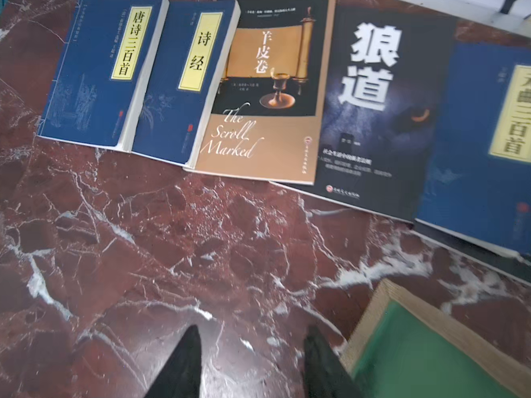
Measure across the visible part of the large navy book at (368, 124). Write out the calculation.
Actual size ≈ 20.9 cm
Edges: (347, 205), (397, 13)
Apparent size = √((397 - 347)² + (205 - 13)²) = 198 px
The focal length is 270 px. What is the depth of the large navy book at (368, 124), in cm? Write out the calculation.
Distance from the camera = focal length × actual size / apparent size = 270 × 20.9 / 198 = 28.5 cm
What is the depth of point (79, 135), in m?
0.32
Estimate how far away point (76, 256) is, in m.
0.31
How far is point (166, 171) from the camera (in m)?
0.32
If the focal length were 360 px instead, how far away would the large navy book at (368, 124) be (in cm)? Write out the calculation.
Distance from the camera = focal length × actual size / apparent size = 360 × 20.9 / 198 = 38.0 cm
